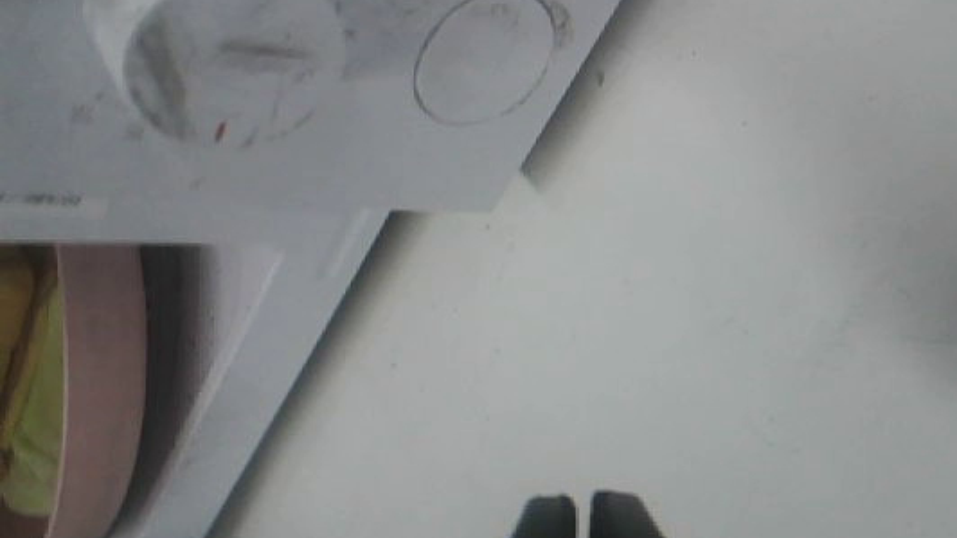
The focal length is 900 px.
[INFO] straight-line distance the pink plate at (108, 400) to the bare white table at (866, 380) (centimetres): 22.7
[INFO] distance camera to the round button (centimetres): 19.7
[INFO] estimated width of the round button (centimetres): 3.5
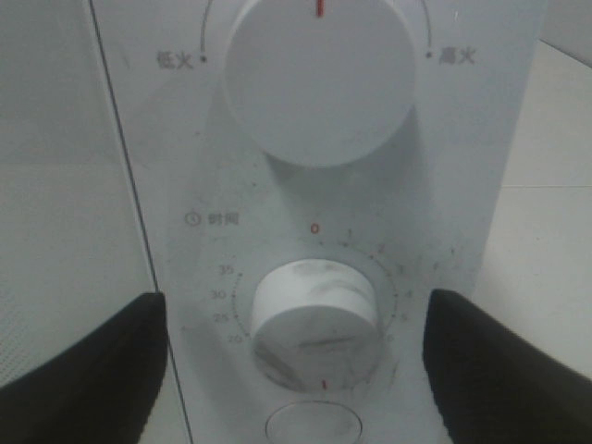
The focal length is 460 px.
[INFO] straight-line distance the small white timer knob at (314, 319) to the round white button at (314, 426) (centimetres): 7.3
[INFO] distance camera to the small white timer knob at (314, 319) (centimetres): 11.9
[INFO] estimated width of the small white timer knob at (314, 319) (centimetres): 3.4
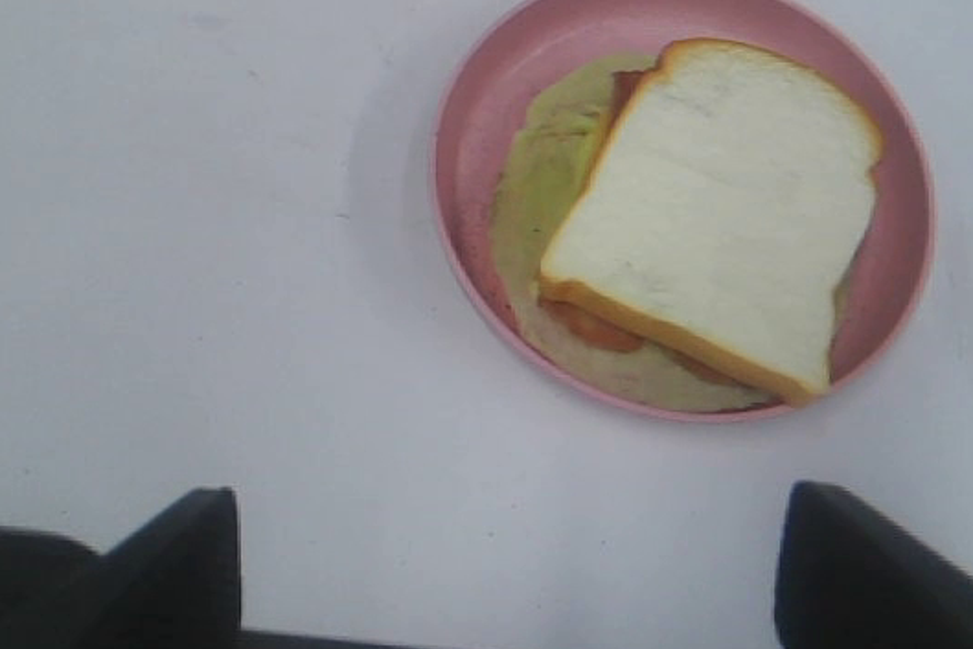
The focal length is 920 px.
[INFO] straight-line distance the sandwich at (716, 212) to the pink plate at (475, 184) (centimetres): 10.4
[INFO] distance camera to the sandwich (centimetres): 34.4
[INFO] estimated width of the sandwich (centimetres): 14.2
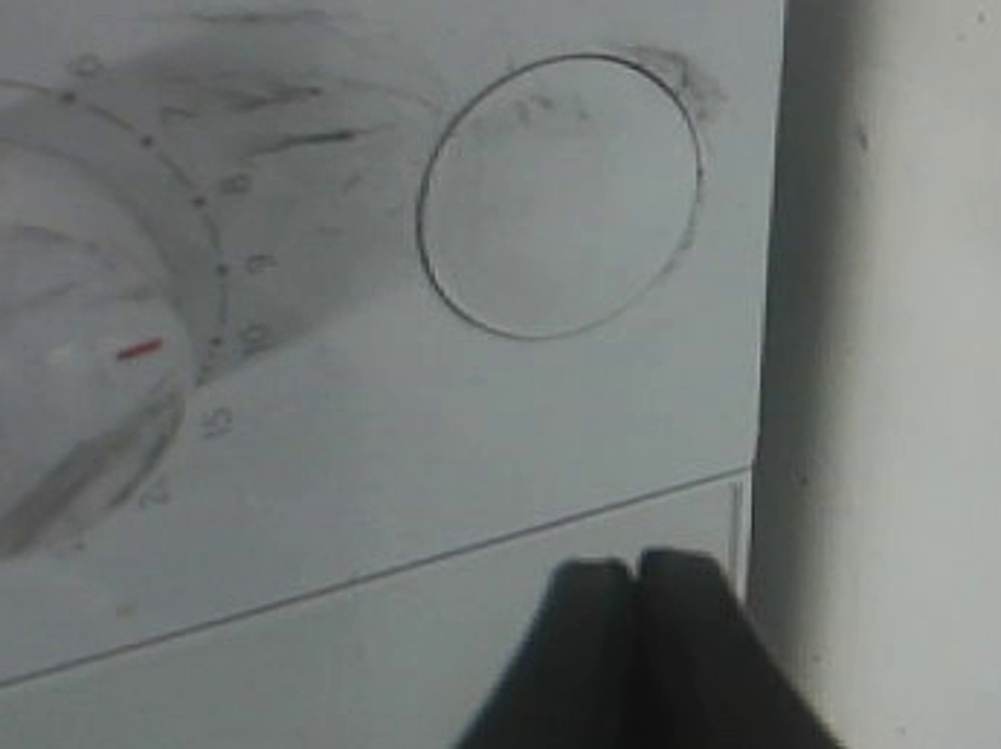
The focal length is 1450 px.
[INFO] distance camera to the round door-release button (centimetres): 16.6
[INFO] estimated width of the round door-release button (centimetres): 3.5
